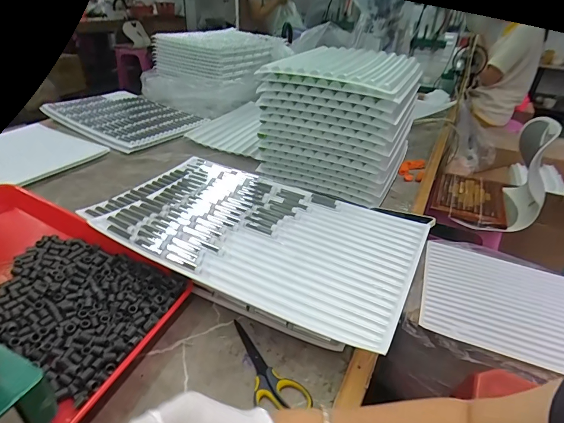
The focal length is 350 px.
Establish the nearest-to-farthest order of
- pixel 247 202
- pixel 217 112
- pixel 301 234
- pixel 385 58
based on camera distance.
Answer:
pixel 301 234, pixel 247 202, pixel 385 58, pixel 217 112

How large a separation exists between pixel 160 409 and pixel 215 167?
0.58 meters

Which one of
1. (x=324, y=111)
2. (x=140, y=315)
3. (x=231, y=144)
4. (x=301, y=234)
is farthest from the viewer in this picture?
(x=231, y=144)

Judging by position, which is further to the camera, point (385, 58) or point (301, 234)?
point (385, 58)

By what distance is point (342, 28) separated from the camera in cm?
166.1

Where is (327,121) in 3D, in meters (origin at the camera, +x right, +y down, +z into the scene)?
(0.099, -0.195, 0.773)

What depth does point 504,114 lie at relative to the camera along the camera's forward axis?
2.24 meters

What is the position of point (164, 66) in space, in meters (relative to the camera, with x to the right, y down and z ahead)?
(-0.448, -0.554, 1.351)

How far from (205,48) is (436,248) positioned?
991 mm

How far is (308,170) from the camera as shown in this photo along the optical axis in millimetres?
854

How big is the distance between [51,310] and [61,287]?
0.126 ft

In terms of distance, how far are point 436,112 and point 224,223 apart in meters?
1.30

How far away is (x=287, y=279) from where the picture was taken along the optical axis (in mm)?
510

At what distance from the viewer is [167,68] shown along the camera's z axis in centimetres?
134.9

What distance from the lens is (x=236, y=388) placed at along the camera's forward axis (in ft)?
1.46

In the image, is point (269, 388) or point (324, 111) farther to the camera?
point (324, 111)

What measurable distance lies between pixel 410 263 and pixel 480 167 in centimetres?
153.9

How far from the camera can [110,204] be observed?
666 mm

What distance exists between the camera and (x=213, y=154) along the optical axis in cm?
106.4

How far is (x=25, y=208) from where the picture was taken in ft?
2.00

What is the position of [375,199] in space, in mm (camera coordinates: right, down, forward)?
(217, -28, 820)

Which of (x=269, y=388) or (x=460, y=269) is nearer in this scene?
(x=269, y=388)

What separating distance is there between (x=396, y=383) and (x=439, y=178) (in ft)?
2.88
